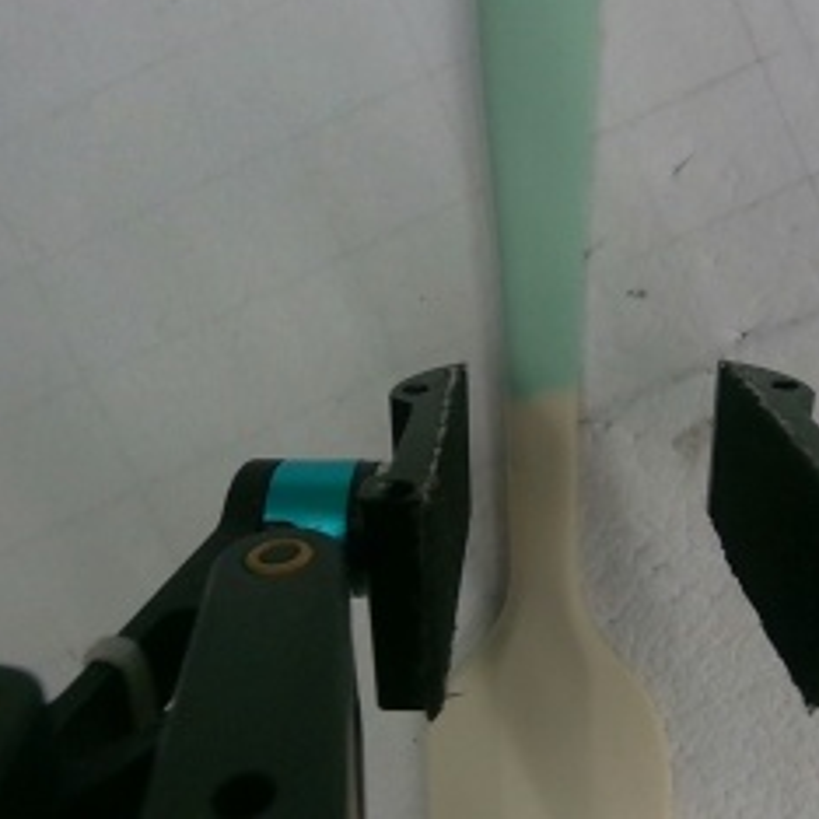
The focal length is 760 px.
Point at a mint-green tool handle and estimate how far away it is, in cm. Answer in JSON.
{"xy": [544, 253], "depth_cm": 12.2}
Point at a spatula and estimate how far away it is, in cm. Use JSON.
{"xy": [547, 750], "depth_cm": 13.0}
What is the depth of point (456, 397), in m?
0.093
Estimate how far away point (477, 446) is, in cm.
12.5
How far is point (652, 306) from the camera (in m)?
0.123
